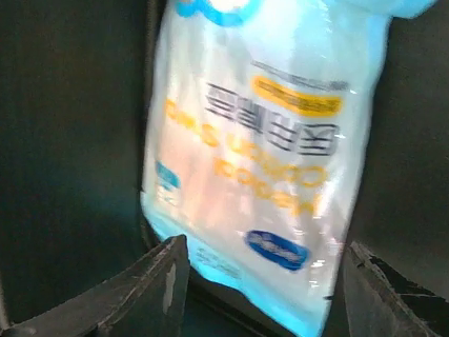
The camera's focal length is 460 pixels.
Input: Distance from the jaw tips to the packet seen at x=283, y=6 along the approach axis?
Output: The approach-axis offset between the TCP and the packet seen at x=283, y=6 is 0.03 meters.
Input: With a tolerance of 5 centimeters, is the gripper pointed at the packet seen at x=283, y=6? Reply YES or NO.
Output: NO.
